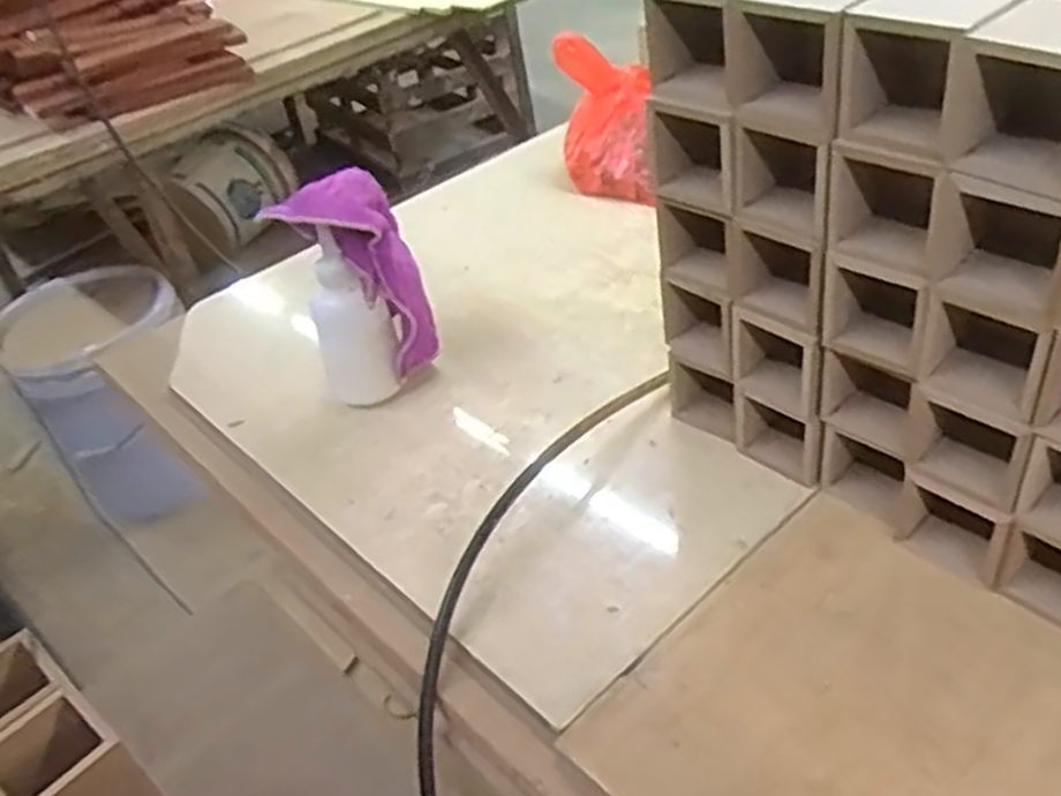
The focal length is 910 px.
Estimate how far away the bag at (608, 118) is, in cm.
95.5
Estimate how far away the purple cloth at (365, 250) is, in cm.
68.5
